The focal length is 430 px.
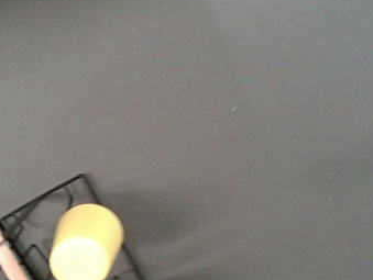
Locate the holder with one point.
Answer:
[32, 209]

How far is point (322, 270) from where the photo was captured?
58.8cm

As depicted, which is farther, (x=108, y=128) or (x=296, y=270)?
(x=296, y=270)

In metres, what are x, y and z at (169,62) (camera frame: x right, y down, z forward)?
(-0.021, -0.094, 0.535)

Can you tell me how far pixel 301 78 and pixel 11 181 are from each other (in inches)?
15.29

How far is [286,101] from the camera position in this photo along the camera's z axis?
1.824 feet

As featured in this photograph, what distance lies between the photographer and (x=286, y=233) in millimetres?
576

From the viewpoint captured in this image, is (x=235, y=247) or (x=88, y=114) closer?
(x=88, y=114)

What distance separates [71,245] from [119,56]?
24.4 centimetres

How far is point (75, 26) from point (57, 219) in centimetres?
24.3

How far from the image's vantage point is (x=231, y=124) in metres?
0.55

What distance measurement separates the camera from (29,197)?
53.2 cm

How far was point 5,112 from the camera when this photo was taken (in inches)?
20.39

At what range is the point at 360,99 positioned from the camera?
566 millimetres

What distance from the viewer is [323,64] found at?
0.56 metres

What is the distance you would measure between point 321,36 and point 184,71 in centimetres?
17.3

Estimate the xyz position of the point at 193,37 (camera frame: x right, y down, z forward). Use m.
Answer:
(0.007, -0.122, 0.535)
